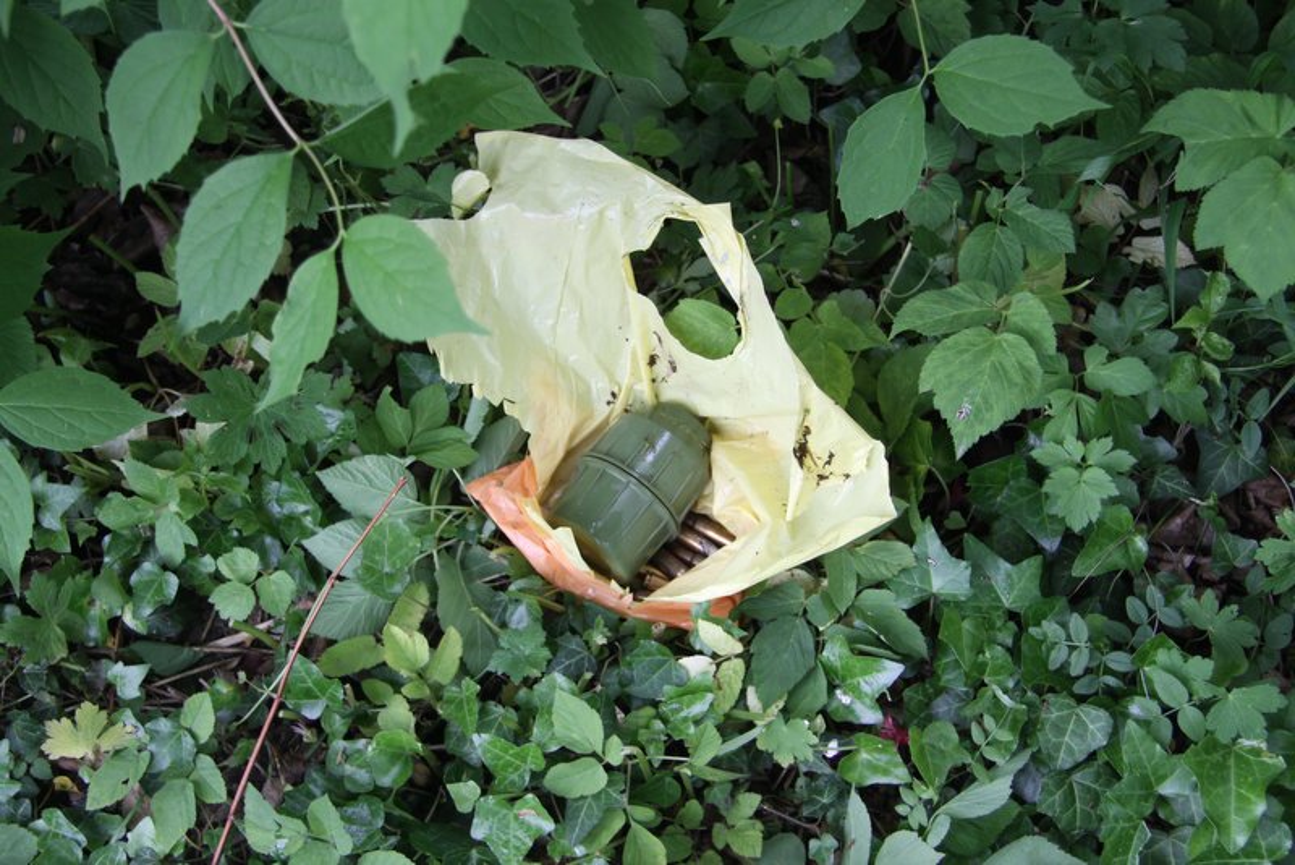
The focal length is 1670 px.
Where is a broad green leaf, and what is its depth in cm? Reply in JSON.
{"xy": [444, 112], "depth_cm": 68.5}
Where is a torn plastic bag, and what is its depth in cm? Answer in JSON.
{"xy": [635, 362], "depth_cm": 93.7}
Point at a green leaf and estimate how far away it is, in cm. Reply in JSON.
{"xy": [232, 237], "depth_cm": 65.2}
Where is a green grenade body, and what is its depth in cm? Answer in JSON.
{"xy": [635, 488], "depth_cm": 89.5}
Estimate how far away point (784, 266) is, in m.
0.970
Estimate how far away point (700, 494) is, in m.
0.938
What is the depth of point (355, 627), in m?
0.900
